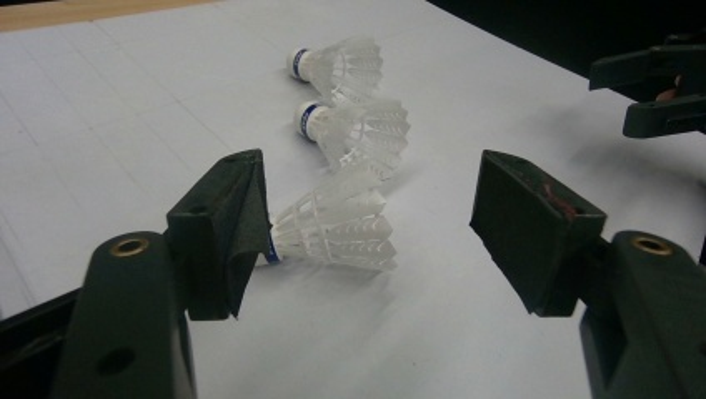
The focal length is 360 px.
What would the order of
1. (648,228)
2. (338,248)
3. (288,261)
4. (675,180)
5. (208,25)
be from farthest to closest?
(208,25) → (675,180) → (648,228) → (288,261) → (338,248)

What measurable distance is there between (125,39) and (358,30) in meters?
0.24

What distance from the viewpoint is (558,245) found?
7.7cm

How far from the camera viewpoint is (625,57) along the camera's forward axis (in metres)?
0.28

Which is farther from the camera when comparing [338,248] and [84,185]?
[84,185]

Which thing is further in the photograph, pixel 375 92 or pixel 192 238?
pixel 375 92

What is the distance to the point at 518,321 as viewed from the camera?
0.20m

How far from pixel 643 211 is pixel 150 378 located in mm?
339

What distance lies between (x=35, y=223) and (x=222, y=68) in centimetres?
18.6

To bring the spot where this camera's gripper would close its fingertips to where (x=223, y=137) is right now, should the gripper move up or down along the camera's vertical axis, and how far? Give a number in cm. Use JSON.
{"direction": "up", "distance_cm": 4.0}

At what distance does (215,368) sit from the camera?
6.05 inches

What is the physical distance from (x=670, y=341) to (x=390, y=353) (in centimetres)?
13.4

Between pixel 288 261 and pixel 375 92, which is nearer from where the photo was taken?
pixel 288 261

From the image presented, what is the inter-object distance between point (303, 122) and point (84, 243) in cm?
14.5

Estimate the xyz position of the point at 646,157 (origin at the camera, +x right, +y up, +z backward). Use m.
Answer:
(0.268, 0.039, -0.327)

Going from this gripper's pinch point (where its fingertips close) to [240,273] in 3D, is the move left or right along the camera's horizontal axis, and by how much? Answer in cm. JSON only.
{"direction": "left", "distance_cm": 3.3}

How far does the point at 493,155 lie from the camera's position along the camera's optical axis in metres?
0.10

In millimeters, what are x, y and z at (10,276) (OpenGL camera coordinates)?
(-157, -35, -165)

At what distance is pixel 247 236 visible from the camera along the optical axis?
0.307 ft

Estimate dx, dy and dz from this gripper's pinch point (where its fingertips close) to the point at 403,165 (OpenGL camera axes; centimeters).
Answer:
(3.2, 2.1, -16.0)

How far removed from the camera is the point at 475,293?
20.3cm

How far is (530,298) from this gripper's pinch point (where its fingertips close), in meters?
0.05

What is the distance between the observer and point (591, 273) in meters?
0.08

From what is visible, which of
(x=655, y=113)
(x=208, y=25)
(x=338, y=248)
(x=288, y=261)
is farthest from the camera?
(x=208, y=25)

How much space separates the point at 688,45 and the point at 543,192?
29.8cm

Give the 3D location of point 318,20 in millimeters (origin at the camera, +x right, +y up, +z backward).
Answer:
(-40, 209, -419)

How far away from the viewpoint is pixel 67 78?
0.882 feet
